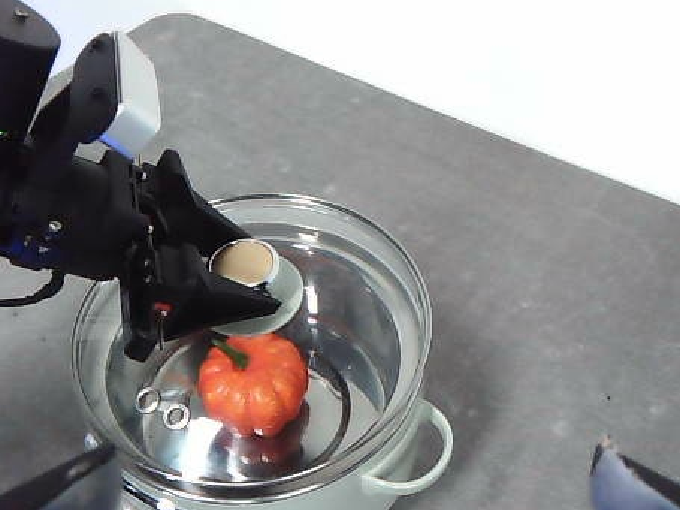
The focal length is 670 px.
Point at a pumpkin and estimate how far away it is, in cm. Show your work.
Position in the image: (251, 379)
Edge pixels: (198, 385), (307, 385)
Size in the image = 307 - 198 = 109 px
Actual size ≈ 8.0 cm
Depth = focal length · actual size / size in the image = 670 · 8.0 / 109 = 49.2 cm
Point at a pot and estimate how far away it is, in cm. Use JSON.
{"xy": [218, 498], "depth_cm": 39.8}
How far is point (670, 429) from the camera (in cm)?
58.6
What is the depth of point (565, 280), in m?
0.691
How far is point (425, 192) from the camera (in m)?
0.769
